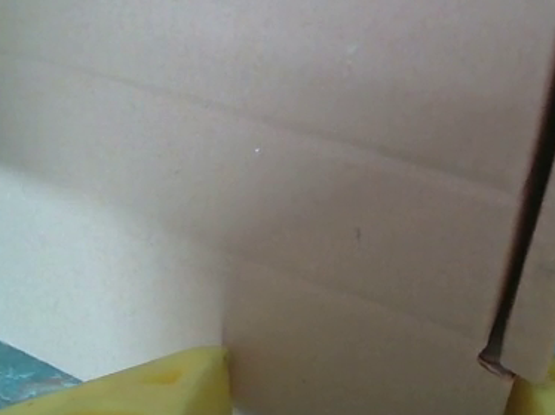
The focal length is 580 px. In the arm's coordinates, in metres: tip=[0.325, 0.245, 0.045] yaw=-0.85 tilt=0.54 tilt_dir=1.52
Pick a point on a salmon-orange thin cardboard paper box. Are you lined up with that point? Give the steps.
Salmon-orange thin cardboard paper box: at (224, 62)
Going straight down, the gripper lands at: (365, 373)
Offset right in the image ≈ -0.013 m
Offset up in the image ≈ 0.049 m
Image right, in the arm's axes = (cos(yaw), sin(yaw)) = (cos(-0.85), sin(-0.85)) = (0.660, -0.751)
Image up, in the arm's axes = (-sin(yaw), cos(yaw)) = (0.751, 0.660)
Move = offset right × image right + offset up × image up = -0.013 × (0.660, -0.751) + 0.049 × (0.751, 0.660) = (0.028, 0.042) m
Goal = tip + move = (0.325, 0.245) + (0.028, 0.042) = (0.353, 0.287) m
Length of the move = √(0.028² + 0.042²) = 0.050 m
Lined up (within 0.02 m)? 0.050 ≥ 0.02, so no
